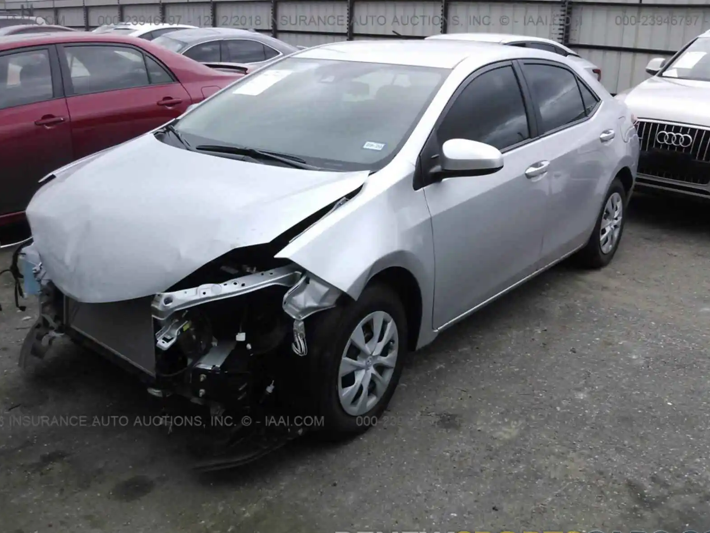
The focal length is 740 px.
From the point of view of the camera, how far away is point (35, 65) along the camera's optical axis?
571cm

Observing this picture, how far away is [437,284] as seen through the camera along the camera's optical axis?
3.59 meters

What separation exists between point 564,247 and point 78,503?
129 inches

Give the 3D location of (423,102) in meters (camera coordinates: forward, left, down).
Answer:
(3.71, -0.34, -0.83)

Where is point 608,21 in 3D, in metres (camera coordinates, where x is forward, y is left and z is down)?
(14.47, -4.97, -4.79)

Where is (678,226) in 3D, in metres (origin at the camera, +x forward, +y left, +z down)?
(6.85, -2.99, -0.37)

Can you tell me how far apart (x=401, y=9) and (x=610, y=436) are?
54.2 ft

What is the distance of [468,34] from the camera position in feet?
28.7

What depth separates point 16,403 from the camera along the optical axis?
11.7ft

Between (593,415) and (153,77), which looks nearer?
(593,415)

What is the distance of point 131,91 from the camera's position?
6221mm

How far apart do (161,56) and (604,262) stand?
4.13 m

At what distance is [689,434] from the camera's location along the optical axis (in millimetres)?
3510

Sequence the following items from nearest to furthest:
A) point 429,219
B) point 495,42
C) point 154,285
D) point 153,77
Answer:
point 154,285
point 429,219
point 153,77
point 495,42

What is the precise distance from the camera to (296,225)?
300cm

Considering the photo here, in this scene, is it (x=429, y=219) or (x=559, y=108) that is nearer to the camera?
(x=429, y=219)

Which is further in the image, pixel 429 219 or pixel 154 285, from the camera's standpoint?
pixel 429 219

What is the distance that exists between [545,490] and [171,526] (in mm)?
1508

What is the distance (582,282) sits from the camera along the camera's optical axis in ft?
17.6

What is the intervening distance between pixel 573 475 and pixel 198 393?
1.62 metres

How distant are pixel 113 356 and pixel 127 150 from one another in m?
1.21

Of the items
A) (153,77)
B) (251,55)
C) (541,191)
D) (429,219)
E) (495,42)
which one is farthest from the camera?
(251,55)

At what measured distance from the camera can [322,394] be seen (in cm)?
303
